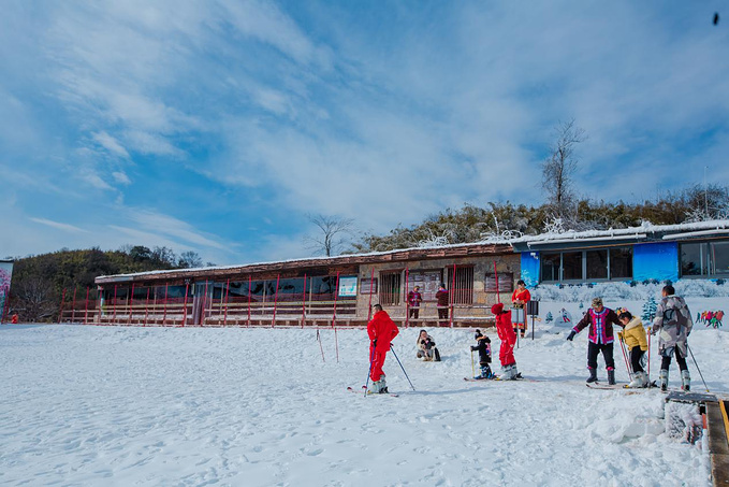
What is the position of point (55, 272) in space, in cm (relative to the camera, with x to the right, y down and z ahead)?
(-2993, 281, 5159)

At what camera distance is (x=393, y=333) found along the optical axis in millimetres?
8891

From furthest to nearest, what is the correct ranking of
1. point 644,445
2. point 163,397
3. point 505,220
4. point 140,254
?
point 140,254 → point 505,220 → point 163,397 → point 644,445

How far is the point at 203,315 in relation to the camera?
25234mm

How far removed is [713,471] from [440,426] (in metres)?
2.83

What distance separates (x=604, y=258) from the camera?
1512 centimetres

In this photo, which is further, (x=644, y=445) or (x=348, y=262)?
(x=348, y=262)

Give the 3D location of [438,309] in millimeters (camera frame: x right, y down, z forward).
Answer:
(2348, 2076, 16891)

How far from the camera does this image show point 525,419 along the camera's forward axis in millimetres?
6461

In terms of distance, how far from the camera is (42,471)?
15.7 feet

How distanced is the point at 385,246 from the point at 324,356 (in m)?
21.3

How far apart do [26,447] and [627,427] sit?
616 centimetres

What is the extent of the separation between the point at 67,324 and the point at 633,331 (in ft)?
90.2

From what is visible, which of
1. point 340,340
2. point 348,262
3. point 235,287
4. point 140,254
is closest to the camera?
point 340,340

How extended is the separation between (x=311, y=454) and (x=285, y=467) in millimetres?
429

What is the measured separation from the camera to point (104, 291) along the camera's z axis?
3256cm

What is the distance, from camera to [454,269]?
57.6 feet

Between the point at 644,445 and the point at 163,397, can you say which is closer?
the point at 644,445

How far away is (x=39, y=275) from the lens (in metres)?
47.2

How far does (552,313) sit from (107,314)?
1001 inches

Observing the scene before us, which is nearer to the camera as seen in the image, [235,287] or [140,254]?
[235,287]

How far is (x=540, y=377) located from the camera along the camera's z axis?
10164 mm

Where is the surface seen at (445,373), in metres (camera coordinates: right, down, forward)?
(1.70, 2.75, 11.27)
